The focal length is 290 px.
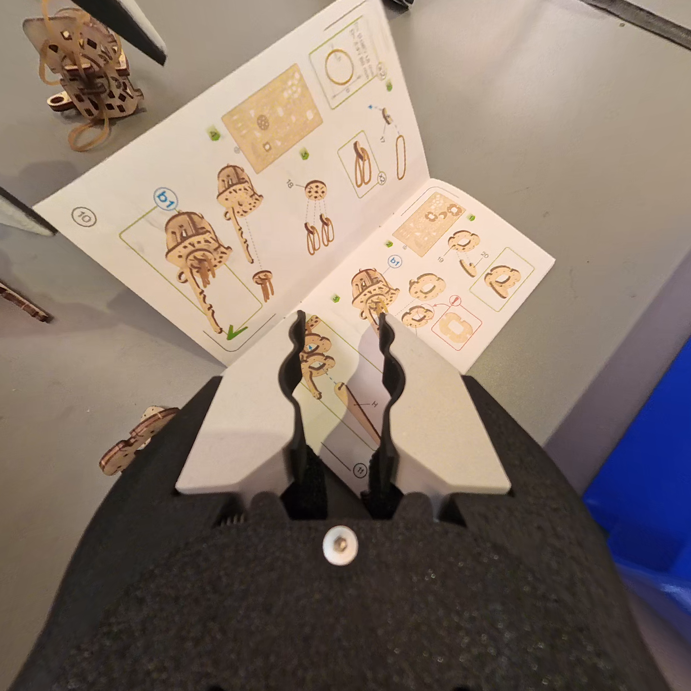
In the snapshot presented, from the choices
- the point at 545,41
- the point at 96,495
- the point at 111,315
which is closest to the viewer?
the point at 96,495

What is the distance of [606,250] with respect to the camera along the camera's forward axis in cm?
16.8

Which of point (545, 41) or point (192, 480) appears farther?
point (545, 41)

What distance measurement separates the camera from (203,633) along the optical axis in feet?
0.133

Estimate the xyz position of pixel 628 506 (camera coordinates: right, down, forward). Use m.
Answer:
(0.105, 0.060, 0.108)

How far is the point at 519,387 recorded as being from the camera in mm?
147

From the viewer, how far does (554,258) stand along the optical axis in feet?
0.546

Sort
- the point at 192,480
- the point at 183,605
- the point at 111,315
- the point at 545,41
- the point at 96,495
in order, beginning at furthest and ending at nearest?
1. the point at 545,41
2. the point at 111,315
3. the point at 96,495
4. the point at 192,480
5. the point at 183,605

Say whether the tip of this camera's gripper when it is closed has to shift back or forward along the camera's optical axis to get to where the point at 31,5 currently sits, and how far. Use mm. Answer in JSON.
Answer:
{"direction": "forward", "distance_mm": 69}

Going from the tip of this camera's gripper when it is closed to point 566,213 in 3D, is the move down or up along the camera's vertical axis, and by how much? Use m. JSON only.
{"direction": "up", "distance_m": 0.064}

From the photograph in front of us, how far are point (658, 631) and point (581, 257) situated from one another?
0.174 meters

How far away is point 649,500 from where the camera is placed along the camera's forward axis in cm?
10.2

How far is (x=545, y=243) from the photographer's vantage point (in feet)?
0.555

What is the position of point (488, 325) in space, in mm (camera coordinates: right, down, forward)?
(76, -10, 155)

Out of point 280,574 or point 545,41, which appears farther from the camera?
point 545,41

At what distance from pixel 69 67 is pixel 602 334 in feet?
1.073

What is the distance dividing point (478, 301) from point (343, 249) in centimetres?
7.9

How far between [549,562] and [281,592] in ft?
0.151

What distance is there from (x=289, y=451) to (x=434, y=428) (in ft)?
0.122

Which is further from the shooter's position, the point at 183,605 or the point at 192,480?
the point at 192,480

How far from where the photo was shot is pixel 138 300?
0.158 metres

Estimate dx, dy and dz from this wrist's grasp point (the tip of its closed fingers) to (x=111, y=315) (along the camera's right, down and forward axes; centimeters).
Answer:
(-12.5, -0.1, 0.3)

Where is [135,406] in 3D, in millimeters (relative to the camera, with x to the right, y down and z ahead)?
(-104, 30, 143)

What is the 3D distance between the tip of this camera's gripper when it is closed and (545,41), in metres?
0.265

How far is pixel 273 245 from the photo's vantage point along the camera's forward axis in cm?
13.9

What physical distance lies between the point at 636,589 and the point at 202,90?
0.340 metres

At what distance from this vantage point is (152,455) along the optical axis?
6.9cm
